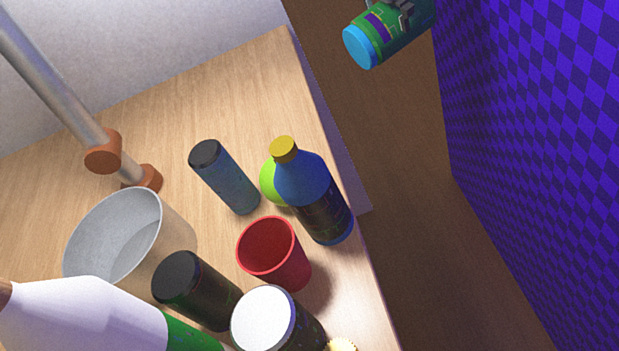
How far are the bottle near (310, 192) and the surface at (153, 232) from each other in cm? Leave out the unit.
35.9
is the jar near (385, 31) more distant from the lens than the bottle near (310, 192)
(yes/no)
Yes
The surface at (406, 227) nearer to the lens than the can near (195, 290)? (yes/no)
No
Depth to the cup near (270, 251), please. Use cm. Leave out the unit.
54.8
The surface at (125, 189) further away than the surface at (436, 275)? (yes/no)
No
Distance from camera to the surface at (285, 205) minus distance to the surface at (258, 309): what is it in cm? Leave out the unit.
17.4
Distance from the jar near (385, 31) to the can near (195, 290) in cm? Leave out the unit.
46.0
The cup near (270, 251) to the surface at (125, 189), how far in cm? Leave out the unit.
26.4
